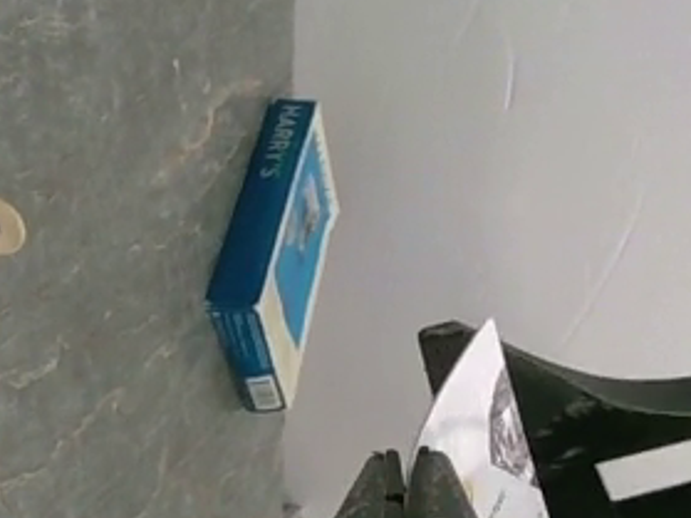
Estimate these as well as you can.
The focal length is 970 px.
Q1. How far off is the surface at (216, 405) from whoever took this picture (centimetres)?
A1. 61.5

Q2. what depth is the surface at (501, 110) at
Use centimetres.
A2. 77.6

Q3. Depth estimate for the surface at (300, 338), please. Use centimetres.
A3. 68.8

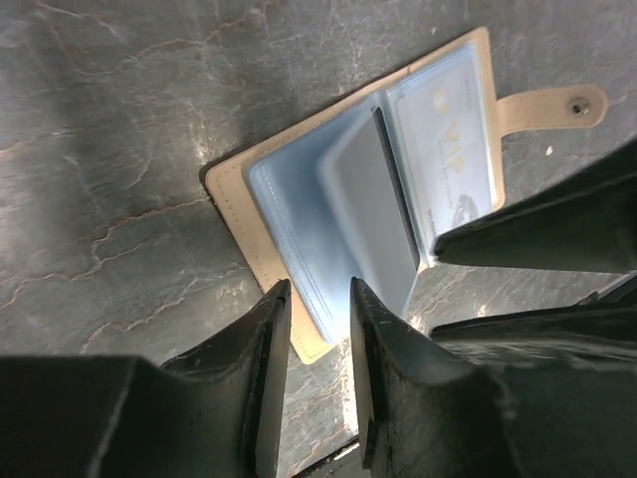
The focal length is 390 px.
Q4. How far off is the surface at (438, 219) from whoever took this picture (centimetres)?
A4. 20.6

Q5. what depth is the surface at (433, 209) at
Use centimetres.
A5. 20.2

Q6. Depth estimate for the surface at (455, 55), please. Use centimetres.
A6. 18.5

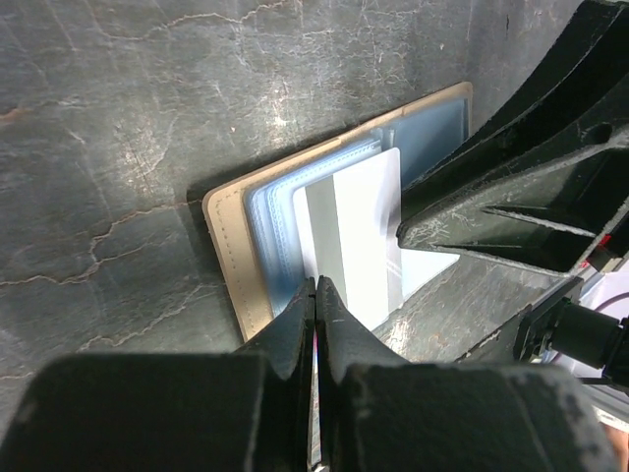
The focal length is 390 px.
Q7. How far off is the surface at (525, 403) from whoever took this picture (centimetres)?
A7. 3.1

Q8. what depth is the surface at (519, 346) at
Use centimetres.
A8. 40.8

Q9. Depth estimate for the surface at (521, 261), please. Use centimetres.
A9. 17.1

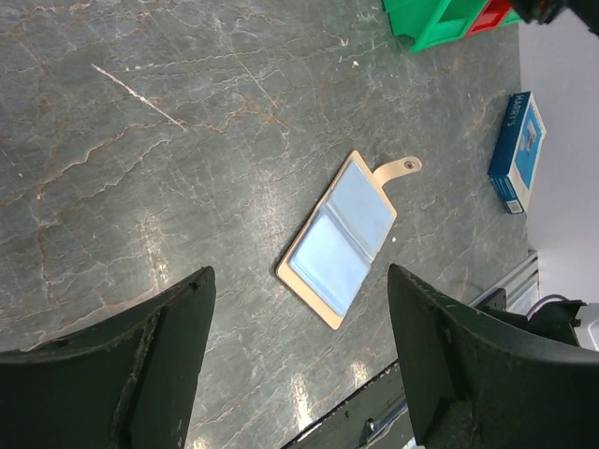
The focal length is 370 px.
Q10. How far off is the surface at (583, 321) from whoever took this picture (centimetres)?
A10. 47.1

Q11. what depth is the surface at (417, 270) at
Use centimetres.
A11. 48.0

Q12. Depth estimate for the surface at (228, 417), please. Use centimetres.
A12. 29.9

